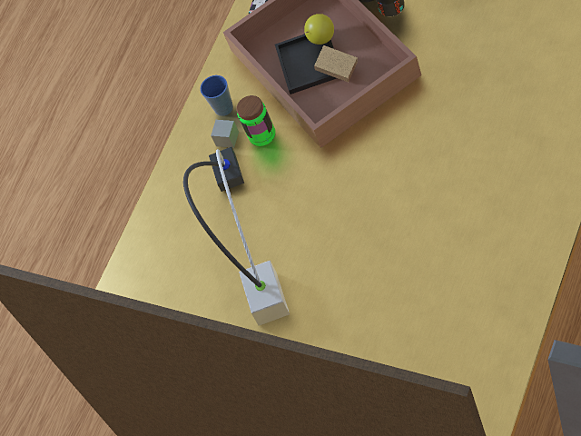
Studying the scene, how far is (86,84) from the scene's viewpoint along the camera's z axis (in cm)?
453.0

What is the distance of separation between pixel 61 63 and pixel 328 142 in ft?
4.747

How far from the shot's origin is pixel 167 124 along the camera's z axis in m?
4.372

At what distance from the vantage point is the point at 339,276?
3.249 m

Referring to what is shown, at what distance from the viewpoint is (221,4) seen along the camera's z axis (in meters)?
4.564

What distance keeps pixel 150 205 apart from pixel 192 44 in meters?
1.158

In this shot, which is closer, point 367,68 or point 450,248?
point 450,248

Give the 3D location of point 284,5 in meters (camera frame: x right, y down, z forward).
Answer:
(-0.015, -0.527, 3.640)

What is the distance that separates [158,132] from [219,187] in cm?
98.6

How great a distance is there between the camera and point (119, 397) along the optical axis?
335.0 cm

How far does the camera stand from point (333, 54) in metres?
3.501

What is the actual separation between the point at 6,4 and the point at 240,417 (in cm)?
216.3

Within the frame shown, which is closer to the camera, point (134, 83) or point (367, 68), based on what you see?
point (367, 68)

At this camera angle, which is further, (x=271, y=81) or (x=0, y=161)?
(x=0, y=161)

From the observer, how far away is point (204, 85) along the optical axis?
3515mm

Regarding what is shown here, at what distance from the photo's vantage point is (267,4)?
360.6 cm

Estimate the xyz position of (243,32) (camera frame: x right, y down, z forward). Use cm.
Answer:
(-11.6, -45.9, 361.8)
